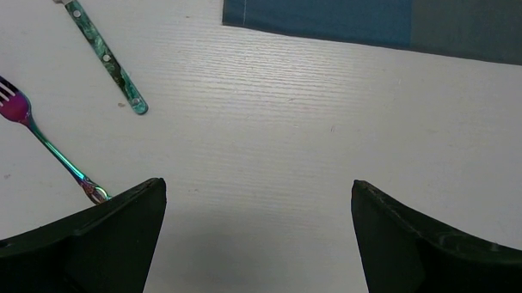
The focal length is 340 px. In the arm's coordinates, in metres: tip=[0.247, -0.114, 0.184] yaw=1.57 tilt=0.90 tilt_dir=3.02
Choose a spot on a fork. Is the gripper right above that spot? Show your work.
Fork: at (14, 102)
Where the gripper would land: (238, 168)
Error right in the image ≈ -0.201 m
Error up in the image ≈ 0.061 m
Image right, in the arm's axes = (cos(yaw), sin(yaw)) = (cos(1.57), sin(1.57)) = (0.001, 1.000)
Image up, in the arm's axes = (-sin(yaw), cos(yaw)) = (-1.000, 0.001)
Move = error right × image right + error up × image up = -0.201 × (0.001, 1.000) + 0.061 × (-1.000, 0.001) = (-0.061, -0.201) m
Goal = tip + move = (0.247, -0.114) + (-0.061, -0.201) = (0.186, -0.315) m
Distance to move = √((-0.061)² + (-0.201)²) = 0.210 m
Lined up (within 0.02 m)? 0.210 ≥ 0.02, so no
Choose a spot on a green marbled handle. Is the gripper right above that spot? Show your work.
Green marbled handle: at (119, 75)
Where the gripper would land: (238, 168)
Error right in the image ≈ -0.108 m
Error up in the image ≈ 0.086 m
Image right, in the arm's axes = (cos(yaw), sin(yaw)) = (cos(1.57), sin(1.57)) = (0.001, 1.000)
Image up, in the arm's axes = (-sin(yaw), cos(yaw)) = (-1.000, 0.001)
Move = error right × image right + error up × image up = -0.108 × (0.001, 1.000) + 0.086 × (-1.000, 0.001) = (-0.086, -0.108) m
Goal = tip + move = (0.247, -0.114) + (-0.086, -0.108) = (0.161, -0.222) m
Distance to move = √((-0.086)² + (-0.108)²) = 0.138 m
Lined up (within 0.02 m)? 0.138 ≥ 0.02, so no
